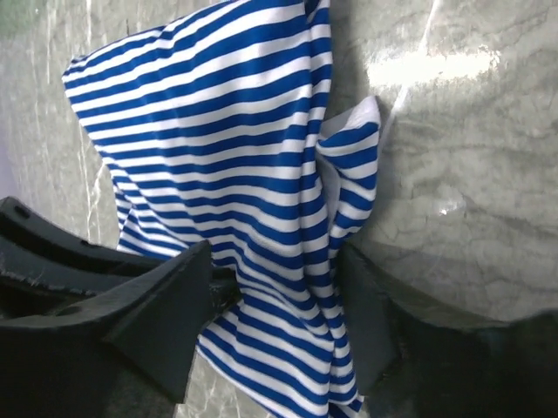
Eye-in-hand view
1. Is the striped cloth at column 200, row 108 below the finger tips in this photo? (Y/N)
N.
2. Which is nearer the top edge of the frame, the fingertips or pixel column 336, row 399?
The fingertips.
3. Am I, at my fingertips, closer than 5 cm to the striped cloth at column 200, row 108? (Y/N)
N.
